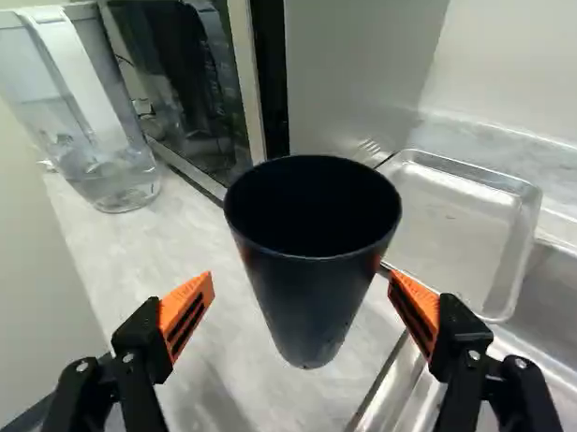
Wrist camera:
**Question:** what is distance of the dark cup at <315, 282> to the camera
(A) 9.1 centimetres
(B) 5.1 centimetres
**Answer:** A

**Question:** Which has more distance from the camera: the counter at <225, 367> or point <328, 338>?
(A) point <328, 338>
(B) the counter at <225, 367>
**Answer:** B

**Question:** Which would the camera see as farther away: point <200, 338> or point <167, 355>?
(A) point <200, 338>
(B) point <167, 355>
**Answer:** A

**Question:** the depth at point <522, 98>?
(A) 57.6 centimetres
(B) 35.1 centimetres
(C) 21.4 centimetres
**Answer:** B

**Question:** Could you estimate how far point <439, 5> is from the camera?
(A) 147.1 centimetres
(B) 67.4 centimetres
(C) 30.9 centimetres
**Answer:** C

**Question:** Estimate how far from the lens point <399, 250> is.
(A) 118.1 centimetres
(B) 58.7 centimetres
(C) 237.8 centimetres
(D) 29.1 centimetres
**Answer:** D

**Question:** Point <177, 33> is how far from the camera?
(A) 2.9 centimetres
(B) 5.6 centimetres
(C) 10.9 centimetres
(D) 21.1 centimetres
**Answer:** D

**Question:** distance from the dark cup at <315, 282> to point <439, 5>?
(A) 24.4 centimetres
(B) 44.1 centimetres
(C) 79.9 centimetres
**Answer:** B

